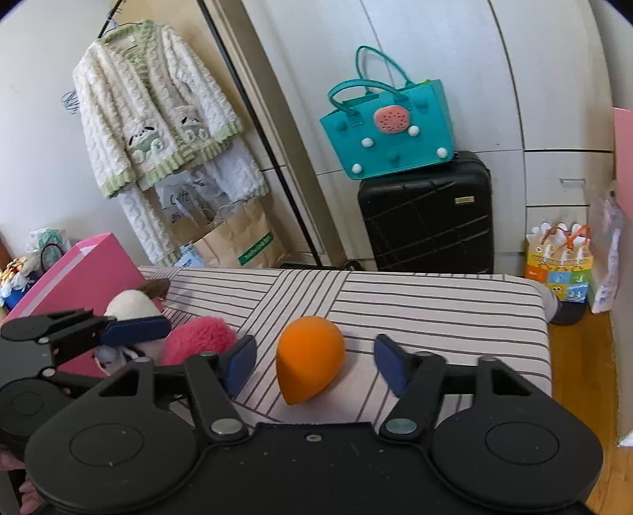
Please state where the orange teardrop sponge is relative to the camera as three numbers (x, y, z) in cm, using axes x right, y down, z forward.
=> (-0.2, 4.5, 14.6)
